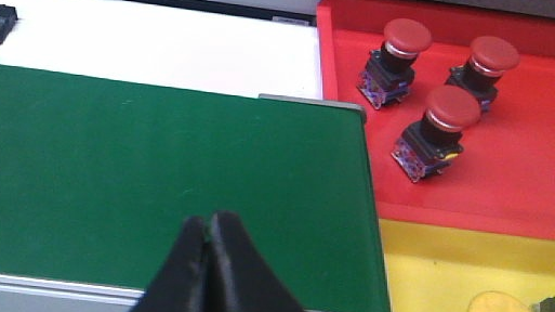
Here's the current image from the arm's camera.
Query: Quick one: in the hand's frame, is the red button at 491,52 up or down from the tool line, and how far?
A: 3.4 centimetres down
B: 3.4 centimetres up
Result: A
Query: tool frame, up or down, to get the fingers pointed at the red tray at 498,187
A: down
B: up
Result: A
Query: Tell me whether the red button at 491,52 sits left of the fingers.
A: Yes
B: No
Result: B
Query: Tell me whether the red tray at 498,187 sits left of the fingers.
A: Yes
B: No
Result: B
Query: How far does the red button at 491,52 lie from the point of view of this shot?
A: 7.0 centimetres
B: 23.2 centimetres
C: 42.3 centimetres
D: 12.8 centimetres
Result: C
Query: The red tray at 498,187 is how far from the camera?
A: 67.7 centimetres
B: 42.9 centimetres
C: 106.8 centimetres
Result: B
